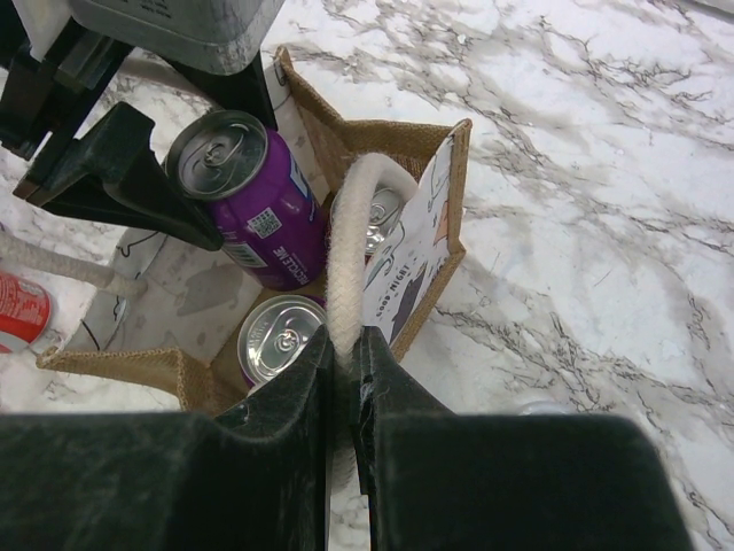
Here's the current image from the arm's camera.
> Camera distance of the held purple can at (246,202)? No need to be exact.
9 in
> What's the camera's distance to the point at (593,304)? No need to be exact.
14 in
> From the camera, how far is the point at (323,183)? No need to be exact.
15 in
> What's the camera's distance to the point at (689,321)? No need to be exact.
13 in
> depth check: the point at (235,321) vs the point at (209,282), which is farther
the point at (235,321)
